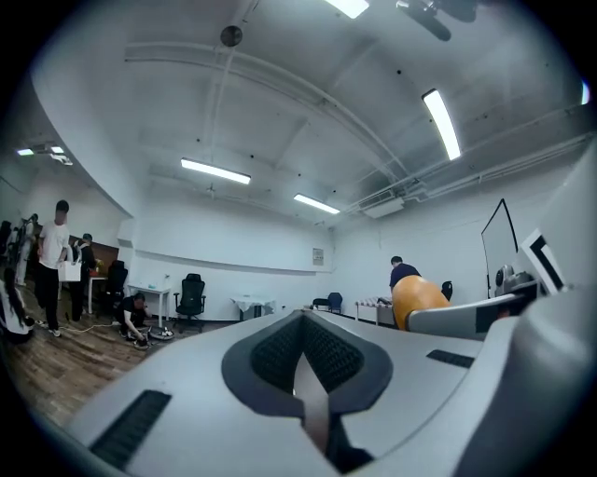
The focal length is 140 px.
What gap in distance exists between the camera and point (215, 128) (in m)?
1.828

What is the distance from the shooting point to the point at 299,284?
4.426 meters

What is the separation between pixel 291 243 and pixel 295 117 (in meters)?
3.398

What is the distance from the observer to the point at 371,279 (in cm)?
381.4

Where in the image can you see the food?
[417,297]

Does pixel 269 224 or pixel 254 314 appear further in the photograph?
pixel 269 224

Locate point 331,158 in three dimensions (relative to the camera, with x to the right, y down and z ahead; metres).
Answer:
(0.654, -1.741, 2.746)

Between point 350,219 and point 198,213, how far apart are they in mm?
4823

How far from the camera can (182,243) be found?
2901mm

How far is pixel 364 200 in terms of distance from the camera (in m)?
3.336

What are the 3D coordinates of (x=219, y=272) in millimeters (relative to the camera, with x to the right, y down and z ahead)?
(-2092, 843, 3294)

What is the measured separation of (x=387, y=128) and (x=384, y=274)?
11.379 ft

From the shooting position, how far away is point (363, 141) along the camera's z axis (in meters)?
2.178

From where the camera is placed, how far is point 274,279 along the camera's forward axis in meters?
4.037

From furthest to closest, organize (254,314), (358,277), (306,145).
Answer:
(358,277), (254,314), (306,145)

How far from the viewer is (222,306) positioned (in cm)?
312.9

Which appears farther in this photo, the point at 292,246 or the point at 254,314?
the point at 292,246

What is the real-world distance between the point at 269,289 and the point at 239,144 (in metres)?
3.656
